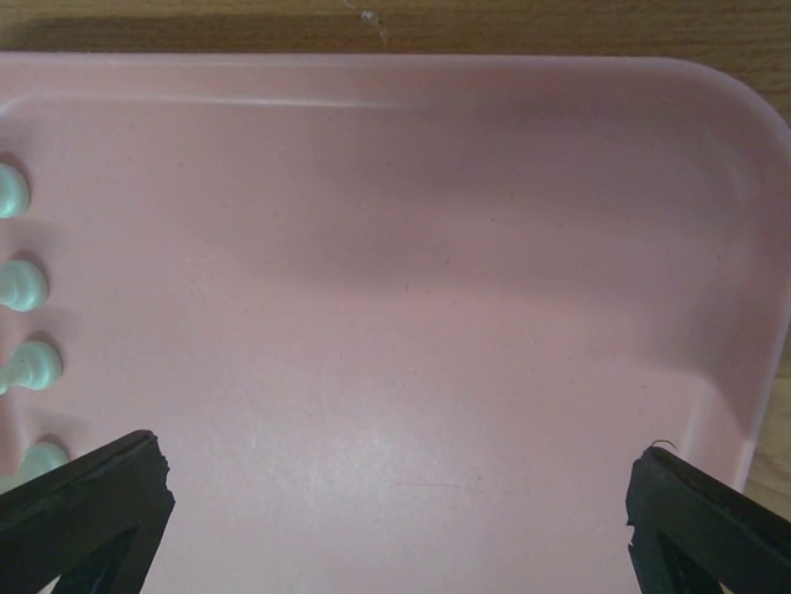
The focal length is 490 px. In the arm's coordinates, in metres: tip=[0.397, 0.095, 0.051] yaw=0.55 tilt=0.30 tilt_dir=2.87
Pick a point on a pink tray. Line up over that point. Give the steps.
Pink tray: at (402, 300)
Where the gripper would land: (431, 391)
Offset right in the image ≈ -0.008 m
Offset up in the image ≈ 0.025 m
Image right, in the arm's axes = (cos(yaw), sin(yaw)) = (cos(0.55), sin(0.55)) = (0.853, 0.523)
Image up, in the arm's axes = (-sin(yaw), cos(yaw)) = (-0.523, 0.853)
Move = offset right · image right + offset up · image up = -0.008 · (0.853, 0.523) + 0.025 · (-0.523, 0.853) = (-0.020, 0.017) m
Goal = tip + move = (0.397, 0.095) + (-0.020, 0.017) = (0.377, 0.112) m
Length of the move = √((-0.020)² + 0.017²) = 0.026 m
Lined up already (within 0.02 m)? 0.026 ≥ 0.02, so no
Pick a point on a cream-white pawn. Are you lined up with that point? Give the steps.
Cream-white pawn: at (33, 365)
Where the gripper would land: (431, 391)
Offset right in the image ≈ -0.123 m
Offset up in the image ≈ -0.001 m
Image right, in the arm's axes = (cos(yaw), sin(yaw)) = (cos(0.55), sin(0.55)) = (0.853, 0.523)
Image up, in the arm's axes = (-sin(yaw), cos(yaw)) = (-0.523, 0.853)
Move = offset right · image right + offset up · image up = -0.123 · (0.853, 0.523) + (-0.001) · (-0.523, 0.853) = (-0.104, -0.065) m
Goal = tip + move = (0.397, 0.095) + (-0.104, -0.065) = (0.293, 0.030) m
Length of the move = √((-0.104)² + (-0.065)²) = 0.123 m
Lined up (within 0.02 m)? 0.123 ≥ 0.02, so no
